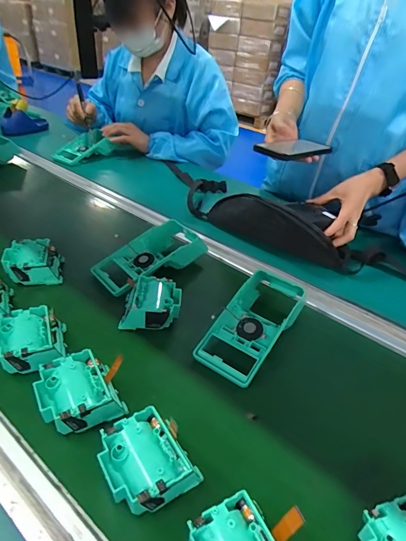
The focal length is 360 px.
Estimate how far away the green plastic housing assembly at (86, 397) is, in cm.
38.6
